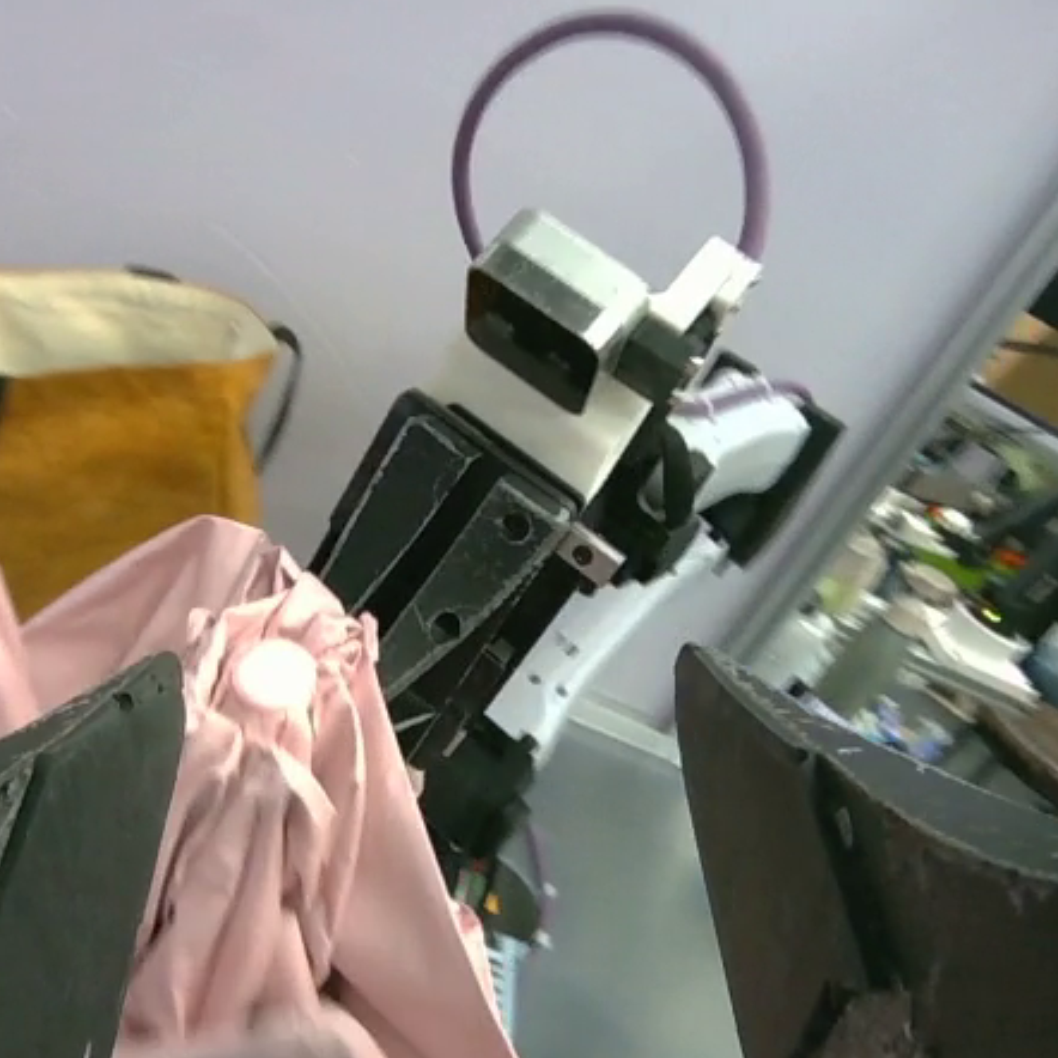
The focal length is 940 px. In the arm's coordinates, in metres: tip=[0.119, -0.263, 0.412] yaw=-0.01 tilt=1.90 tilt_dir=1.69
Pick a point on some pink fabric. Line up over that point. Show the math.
Pink fabric: at (312, 970)
Spot straight below the gripper: (304, 929)
Gap right in the image ≈ 0.005 m
Gap up in the image ≈ -0.001 m
Image right, in the arm's axes = (cos(yaw), sin(yaw)) = (cos(-0.01), sin(-0.01)) = (1.000, -0.010)
Image up, in the arm's axes = (-sin(yaw), cos(yaw)) = (0.010, 1.000)
Move = gap right × image right + gap up × image up = 0.005 × (1.000, -0.010) + (-0.001) × (0.010, 1.000) = (0.005, -0.001) m
Goal = tip + move = (0.119, -0.263) + (0.005, -0.001) = (0.124, -0.264) m
Length of the move = √(0.005² + (-0.001)²) = 0.005 m
Lined up to begin with (within 0.02 m)? 0.005 < 0.02, so yes
